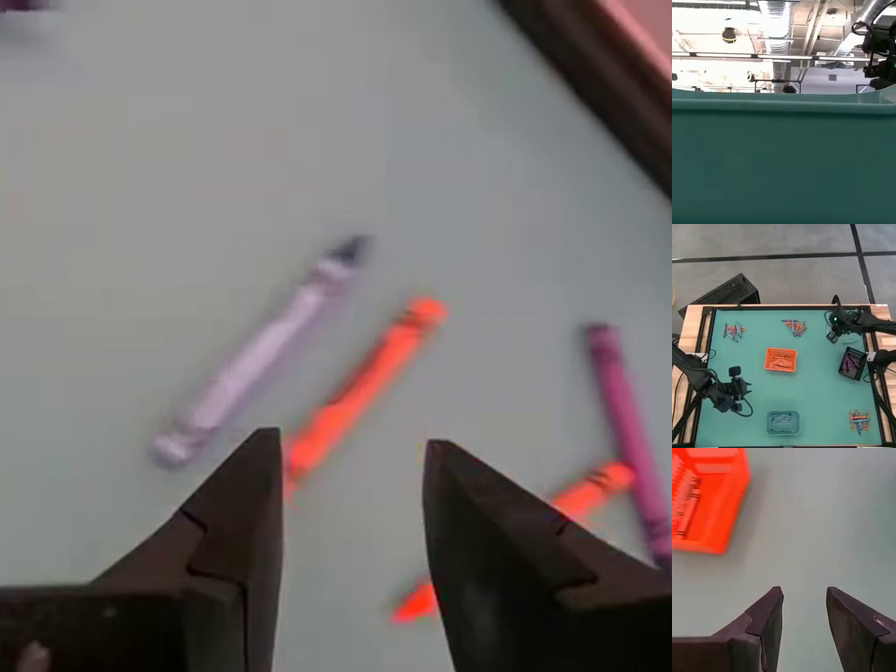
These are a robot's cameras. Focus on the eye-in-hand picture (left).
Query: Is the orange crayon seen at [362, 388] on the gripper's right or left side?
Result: right
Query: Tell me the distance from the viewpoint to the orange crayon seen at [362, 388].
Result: 20.1 cm
